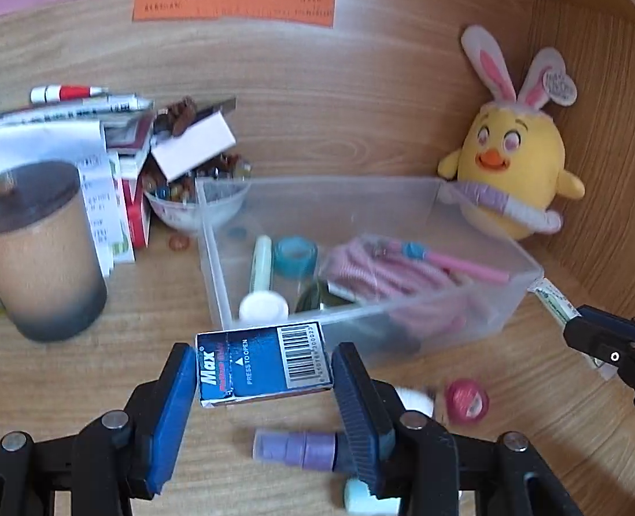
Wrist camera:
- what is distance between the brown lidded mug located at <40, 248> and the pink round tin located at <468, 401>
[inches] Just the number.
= 11.8
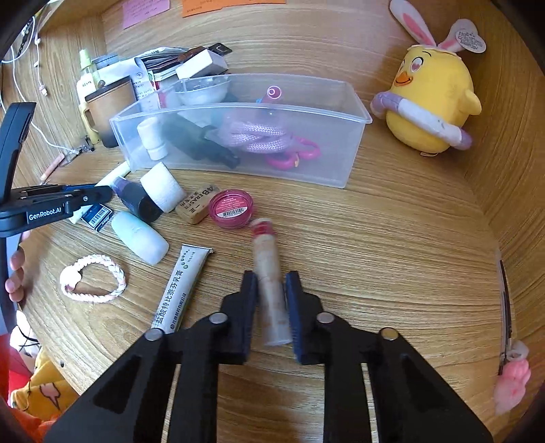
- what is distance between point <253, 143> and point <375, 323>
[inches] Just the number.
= 6.5
